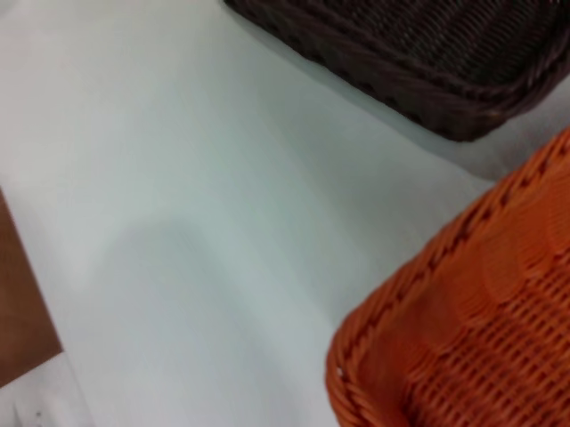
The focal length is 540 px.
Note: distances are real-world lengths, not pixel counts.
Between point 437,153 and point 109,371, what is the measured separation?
260 millimetres

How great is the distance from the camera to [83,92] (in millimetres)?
436

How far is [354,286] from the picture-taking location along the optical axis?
0.345 meters

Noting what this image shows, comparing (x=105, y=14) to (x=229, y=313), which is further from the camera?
(x=105, y=14)

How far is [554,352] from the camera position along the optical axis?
0.290 metres

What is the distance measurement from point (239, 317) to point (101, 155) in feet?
0.548

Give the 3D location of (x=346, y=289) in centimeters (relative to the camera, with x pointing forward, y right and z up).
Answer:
(34.4, 3.6, -4.8)

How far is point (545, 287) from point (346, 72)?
0.624 feet

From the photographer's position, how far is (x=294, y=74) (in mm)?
420

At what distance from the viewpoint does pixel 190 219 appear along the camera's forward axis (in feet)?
1.238

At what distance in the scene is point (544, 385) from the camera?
284 millimetres

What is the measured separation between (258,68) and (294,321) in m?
0.205

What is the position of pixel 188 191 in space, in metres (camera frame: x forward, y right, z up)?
(0.387, -0.074, 0.017)

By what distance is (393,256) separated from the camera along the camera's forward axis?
34.8 cm

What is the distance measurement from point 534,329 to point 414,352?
0.069 meters

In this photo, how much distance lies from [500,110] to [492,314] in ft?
0.377

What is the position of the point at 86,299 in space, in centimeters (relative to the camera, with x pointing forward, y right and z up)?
(36.2, -13.6, -5.6)

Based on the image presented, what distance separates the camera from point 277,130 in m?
0.401

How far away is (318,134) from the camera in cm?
39.5
